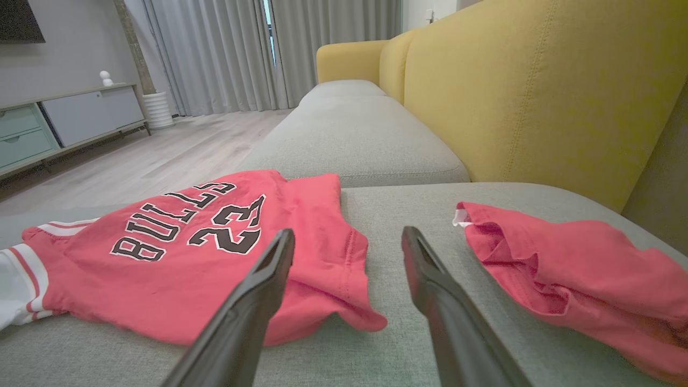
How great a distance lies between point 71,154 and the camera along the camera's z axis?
2.188 m

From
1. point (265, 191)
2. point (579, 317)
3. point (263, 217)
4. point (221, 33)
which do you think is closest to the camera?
point (579, 317)

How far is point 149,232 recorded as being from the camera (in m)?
0.290

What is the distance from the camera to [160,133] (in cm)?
266.4

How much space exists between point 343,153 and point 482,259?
0.455 meters

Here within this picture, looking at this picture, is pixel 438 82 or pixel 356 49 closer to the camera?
pixel 438 82

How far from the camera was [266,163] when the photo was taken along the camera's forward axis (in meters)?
0.604

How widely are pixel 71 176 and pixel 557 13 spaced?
251.3 centimetres

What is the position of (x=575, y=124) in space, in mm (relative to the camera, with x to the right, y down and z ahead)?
(405, -159, 451)

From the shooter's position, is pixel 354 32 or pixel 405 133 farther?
pixel 354 32

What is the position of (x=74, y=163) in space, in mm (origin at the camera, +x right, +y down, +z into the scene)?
(-2089, -404, 1971)

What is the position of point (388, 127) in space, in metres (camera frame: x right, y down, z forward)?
(0.128, -0.257, 0.777)

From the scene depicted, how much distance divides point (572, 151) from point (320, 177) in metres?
0.466

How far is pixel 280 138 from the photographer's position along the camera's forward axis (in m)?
0.752

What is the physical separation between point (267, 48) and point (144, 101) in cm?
146.7

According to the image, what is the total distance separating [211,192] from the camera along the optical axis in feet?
1.162

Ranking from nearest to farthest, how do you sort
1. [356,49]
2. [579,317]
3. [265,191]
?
1. [579,317]
2. [265,191]
3. [356,49]

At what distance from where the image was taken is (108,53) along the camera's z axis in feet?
7.997

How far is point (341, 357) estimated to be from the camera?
0.574 feet

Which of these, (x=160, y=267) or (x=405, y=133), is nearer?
(x=160, y=267)

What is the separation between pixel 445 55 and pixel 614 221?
672mm

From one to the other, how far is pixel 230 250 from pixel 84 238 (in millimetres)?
175

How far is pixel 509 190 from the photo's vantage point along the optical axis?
1.344 feet
